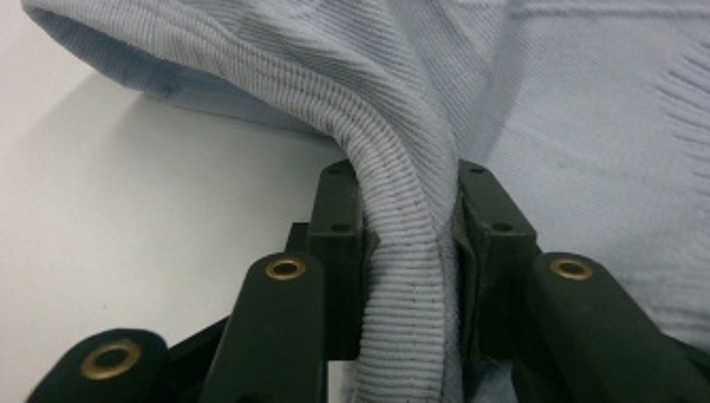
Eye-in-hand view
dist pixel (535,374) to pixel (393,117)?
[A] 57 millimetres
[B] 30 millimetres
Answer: [A]
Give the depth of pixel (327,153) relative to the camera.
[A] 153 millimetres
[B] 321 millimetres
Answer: [A]
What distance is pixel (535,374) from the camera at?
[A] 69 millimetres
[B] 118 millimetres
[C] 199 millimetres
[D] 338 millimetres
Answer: [A]
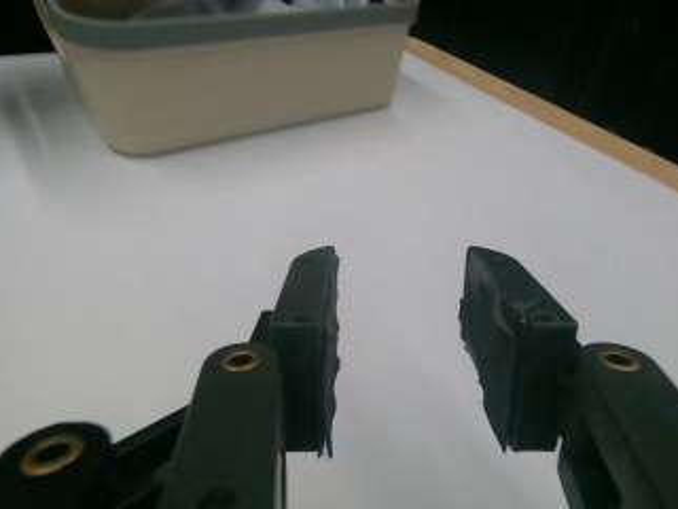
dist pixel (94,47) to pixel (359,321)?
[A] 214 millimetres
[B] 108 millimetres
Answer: [A]
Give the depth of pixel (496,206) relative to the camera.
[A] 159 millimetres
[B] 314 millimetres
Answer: [B]
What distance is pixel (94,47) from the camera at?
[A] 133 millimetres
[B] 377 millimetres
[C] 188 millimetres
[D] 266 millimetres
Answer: [D]
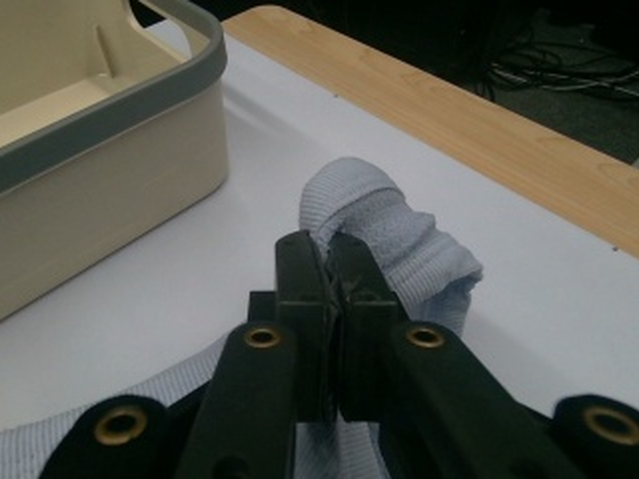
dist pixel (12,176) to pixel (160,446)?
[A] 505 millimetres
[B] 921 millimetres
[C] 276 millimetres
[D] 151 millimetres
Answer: [D]
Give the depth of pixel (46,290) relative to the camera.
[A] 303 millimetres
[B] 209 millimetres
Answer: [B]
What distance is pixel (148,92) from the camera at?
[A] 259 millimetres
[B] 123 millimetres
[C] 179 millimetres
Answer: [C]
